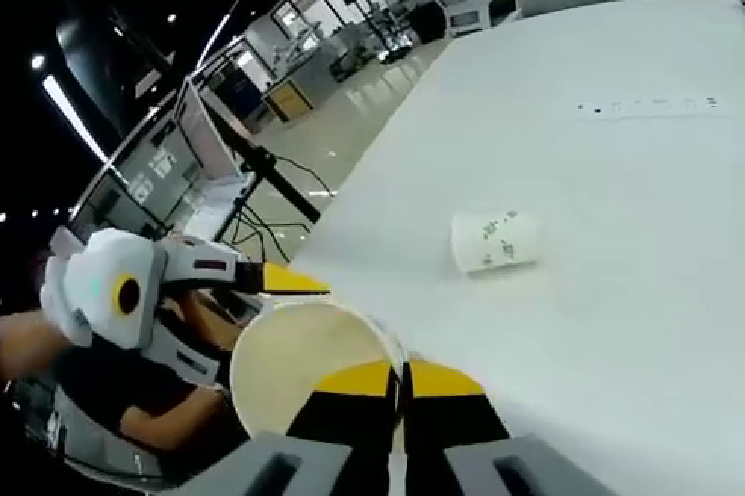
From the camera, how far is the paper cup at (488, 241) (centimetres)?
30.7 centimetres.

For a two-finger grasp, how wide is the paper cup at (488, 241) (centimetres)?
5.4 centimetres.

